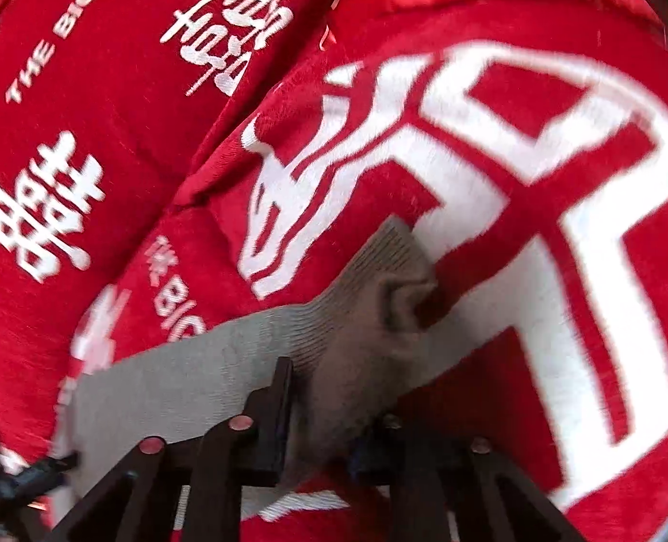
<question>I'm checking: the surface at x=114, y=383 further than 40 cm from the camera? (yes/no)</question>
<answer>no</answer>
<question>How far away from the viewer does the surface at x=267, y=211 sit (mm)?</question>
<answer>194 mm</answer>
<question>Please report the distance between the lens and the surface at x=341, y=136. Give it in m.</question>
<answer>0.151 m</answer>
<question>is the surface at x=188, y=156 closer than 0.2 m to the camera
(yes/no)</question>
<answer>no</answer>
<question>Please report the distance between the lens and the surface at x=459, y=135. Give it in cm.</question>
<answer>10.3 cm</answer>
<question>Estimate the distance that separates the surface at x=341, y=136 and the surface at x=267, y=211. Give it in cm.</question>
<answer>7.4 cm</answer>
